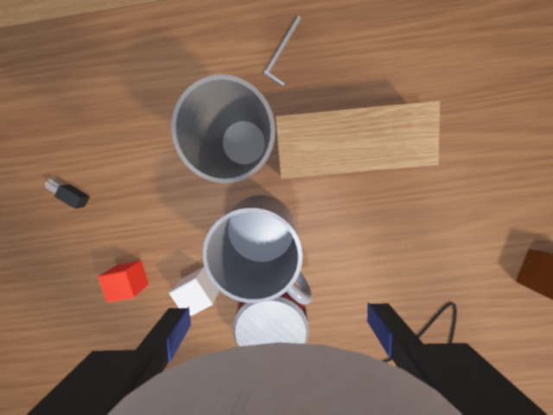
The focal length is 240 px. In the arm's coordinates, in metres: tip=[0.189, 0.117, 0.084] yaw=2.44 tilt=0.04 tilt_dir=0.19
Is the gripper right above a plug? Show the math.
Plug: at (67, 194)
Spot straight below the gripper: (280, 225)
Error right in the picture ≈ -0.231 m
Error up in the picture ≈ 0.041 m
Picture right, in the arm's axes = (cos(yaw), sin(yaw)) = (cos(2.44), sin(2.44)) = (-0.764, 0.645)
Picture up, in the arm's axes = (-sin(yaw), cos(yaw)) = (-0.645, -0.764)
Move = error right × picture right + error up × picture up = -0.231 × (-0.764, 0.645) + 0.041 × (-0.645, -0.764) = (0.150, -0.180) m
Goal = tip + move = (0.189, 0.117) + (0.150, -0.180) = (0.339, -0.063) m
Length of the move = √(0.150² + (-0.180)²) = 0.234 m
Lined up (within 0.02 m)? 0.234 ≥ 0.02, so no
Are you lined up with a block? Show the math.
Block: at (194, 291)
Spot straight below the gripper: (280, 225)
Error right in the picture ≈ -0.093 m
Error up in the picture ≈ -0.064 m
Picture right, in the arm's axes = (cos(yaw), sin(yaw)) = (cos(2.44), sin(2.44)) = (-0.764, 0.645)
Picture up, in the arm's axes = (-sin(yaw), cos(yaw)) = (-0.645, -0.764)
Move = error right × picture right + error up × picture up = -0.093 × (-0.764, 0.645) + (-0.064) × (-0.645, -0.764) = (0.112, -0.011) m
Goal = tip + move = (0.189, 0.117) + (0.112, -0.011) = (0.301, 0.106) m
Length of the move = √(0.112² + (-0.011)²) = 0.113 m
Lined up (within 0.02 m)? 0.113 ≥ 0.02, so no
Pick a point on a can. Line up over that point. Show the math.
Can: at (270, 322)
Spot straight below the gripper: (280, 225)
Error right in the picture ≈ -0.012 m
Error up in the picture ≈ -0.099 m
Picture right, in the arm's axes = (cos(yaw), sin(yaw)) = (cos(2.44), sin(2.44)) = (-0.764, 0.645)
Picture up, in the arm's axes = (-sin(yaw), cos(yaw)) = (-0.645, -0.764)
Move = error right × picture right + error up × picture up = -0.012 × (-0.764, 0.645) + (-0.099) × (-0.645, -0.764) = (0.073, 0.068) m
Goal = tip + move = (0.189, 0.117) + (0.073, 0.068) = (0.262, 0.185) m
Length of the move = √(0.073² + 0.068²) = 0.100 m
Lined up before the move (within 0.02 m)? 0.100 ≥ 0.02, so no
